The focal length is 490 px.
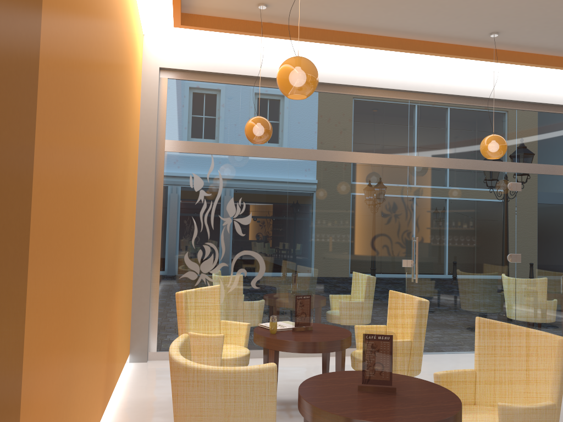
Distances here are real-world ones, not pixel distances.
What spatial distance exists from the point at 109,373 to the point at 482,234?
5.07 metres

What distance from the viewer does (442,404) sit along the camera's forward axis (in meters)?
2.52

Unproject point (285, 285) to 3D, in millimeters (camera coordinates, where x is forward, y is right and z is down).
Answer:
(6132, 45, 937)

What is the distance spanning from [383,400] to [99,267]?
2028mm

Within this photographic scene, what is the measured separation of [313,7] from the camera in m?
5.29

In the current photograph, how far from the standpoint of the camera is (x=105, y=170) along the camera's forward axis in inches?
135

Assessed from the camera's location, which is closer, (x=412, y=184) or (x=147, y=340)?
(x=147, y=340)

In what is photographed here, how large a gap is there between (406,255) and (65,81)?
5.15 m

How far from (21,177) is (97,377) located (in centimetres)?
223

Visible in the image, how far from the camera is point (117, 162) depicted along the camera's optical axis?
401 centimetres

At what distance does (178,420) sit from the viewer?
2116 mm

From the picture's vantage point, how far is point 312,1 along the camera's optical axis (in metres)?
5.15

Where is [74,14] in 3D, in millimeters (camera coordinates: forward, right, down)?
(2339, -993, -945)

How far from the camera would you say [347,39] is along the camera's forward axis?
19.3ft

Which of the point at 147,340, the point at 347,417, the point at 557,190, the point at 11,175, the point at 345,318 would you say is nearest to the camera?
the point at 11,175

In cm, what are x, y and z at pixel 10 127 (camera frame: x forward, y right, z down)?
(154, -86, -26)

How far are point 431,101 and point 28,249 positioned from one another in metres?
5.93

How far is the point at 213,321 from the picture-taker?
4.74m

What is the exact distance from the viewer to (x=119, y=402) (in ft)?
14.2

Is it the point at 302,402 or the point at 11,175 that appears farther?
the point at 302,402

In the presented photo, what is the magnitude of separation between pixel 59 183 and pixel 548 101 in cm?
687

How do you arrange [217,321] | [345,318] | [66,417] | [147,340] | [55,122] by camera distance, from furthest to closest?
1. [345,318]
2. [147,340]
3. [217,321]
4. [66,417]
5. [55,122]

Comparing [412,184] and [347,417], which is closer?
[347,417]
